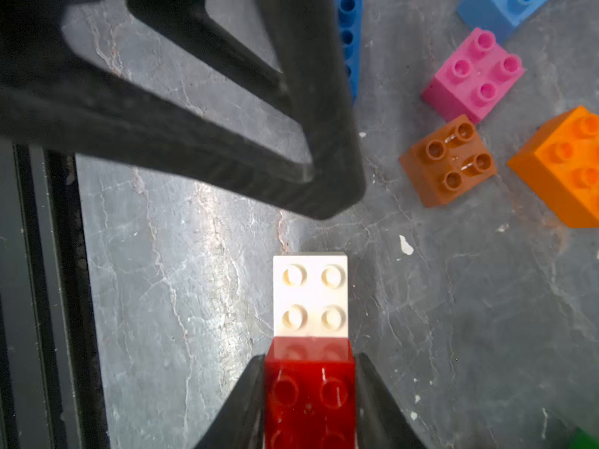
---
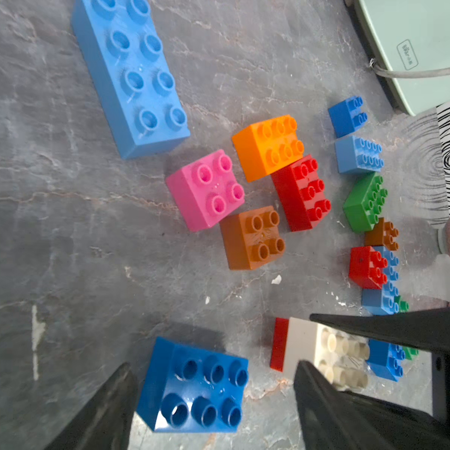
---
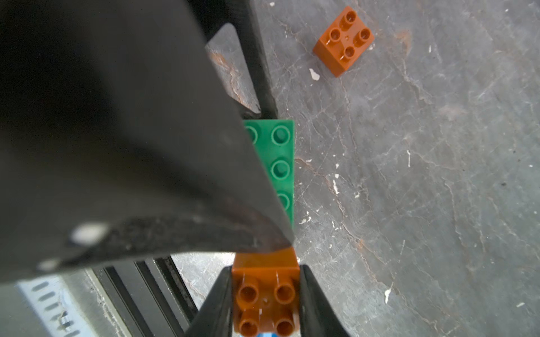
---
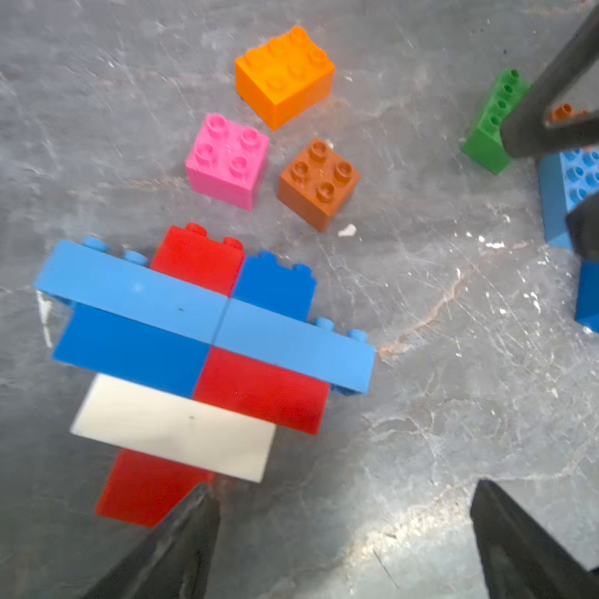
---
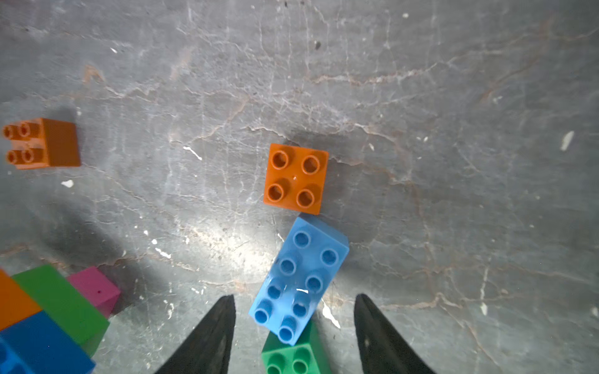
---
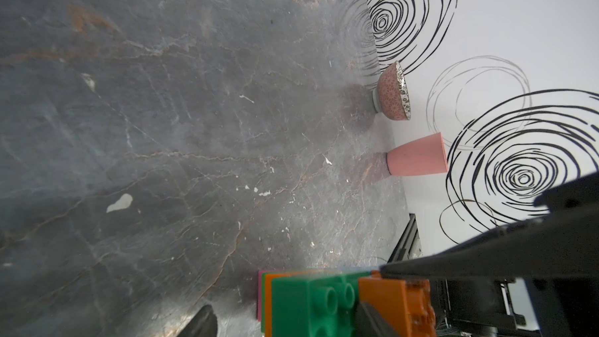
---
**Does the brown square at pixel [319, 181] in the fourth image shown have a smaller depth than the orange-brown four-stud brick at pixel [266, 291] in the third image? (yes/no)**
no

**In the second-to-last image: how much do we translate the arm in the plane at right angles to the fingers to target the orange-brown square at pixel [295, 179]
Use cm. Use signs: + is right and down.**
0.0, -4.1

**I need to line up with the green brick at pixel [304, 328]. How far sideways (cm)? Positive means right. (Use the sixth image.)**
0.8

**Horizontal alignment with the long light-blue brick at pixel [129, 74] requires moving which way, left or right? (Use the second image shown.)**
left

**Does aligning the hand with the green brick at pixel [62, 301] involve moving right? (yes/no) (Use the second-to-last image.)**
no

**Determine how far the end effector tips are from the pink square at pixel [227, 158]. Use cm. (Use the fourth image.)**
14.6

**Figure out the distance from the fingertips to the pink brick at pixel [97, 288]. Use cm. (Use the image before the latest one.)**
16.3

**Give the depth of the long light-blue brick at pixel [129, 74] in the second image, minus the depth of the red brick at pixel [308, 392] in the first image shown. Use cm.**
2.2

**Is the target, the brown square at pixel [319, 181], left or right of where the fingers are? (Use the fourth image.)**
left

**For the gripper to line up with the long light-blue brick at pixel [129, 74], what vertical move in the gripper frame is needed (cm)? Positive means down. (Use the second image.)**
-9.4

